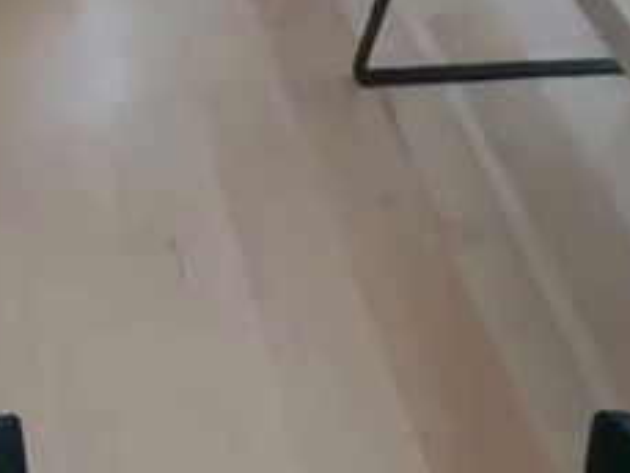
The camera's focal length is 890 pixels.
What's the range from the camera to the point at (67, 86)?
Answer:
~41.9 centimetres
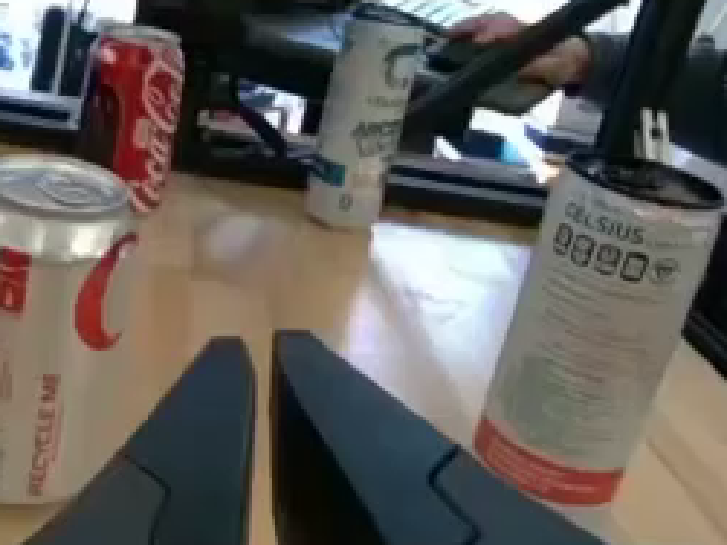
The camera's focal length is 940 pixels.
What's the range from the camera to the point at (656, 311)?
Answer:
~35.8 centimetres
